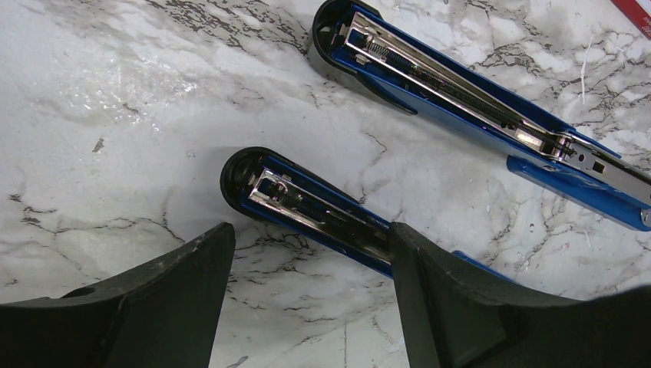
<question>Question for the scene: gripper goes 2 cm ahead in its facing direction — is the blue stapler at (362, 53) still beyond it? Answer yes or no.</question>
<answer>Yes</answer>
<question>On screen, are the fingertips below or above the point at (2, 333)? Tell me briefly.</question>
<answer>In the frame, the fingertips are above the point at (2, 333).</answer>
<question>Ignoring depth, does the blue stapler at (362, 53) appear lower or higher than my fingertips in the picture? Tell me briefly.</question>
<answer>In the picture, the blue stapler at (362, 53) appears higher than the fingertips.</answer>
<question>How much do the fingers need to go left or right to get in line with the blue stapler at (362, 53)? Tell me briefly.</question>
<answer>Probably 2.1 cm to the right.</answer>
